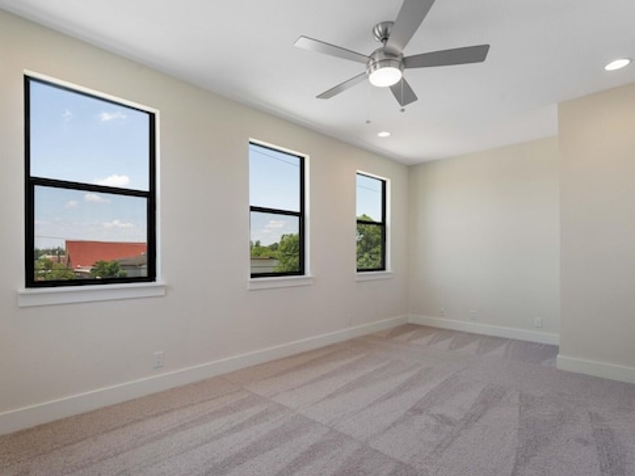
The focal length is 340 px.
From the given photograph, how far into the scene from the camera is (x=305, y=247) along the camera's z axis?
426 centimetres

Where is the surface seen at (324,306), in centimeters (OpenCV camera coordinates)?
(9, 89, 439)

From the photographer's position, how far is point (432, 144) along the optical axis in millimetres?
4947

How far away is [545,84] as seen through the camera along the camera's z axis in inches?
127

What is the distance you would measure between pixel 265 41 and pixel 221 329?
8.26ft

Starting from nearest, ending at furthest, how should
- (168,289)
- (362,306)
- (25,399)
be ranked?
(25,399)
(168,289)
(362,306)

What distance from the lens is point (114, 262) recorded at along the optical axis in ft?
9.08

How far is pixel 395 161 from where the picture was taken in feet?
18.8

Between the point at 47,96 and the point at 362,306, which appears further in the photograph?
the point at 362,306

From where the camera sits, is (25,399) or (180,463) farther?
(25,399)

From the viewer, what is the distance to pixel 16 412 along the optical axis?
2179 mm

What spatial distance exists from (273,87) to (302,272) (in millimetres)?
2106

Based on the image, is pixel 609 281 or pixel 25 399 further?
pixel 609 281

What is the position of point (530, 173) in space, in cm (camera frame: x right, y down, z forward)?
(290, -86, 474)

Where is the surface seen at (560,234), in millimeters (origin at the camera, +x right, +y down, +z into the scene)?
(2512, -32, 3573)

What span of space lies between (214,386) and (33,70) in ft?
8.98

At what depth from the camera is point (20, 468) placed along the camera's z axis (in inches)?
71.0

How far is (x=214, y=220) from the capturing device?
3.29m

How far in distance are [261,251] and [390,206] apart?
2.66m

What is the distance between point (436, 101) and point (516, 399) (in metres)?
2.83

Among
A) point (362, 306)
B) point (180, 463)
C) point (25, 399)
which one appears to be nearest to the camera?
point (180, 463)

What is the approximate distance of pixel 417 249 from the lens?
589 centimetres

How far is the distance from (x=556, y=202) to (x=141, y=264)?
16.2 ft
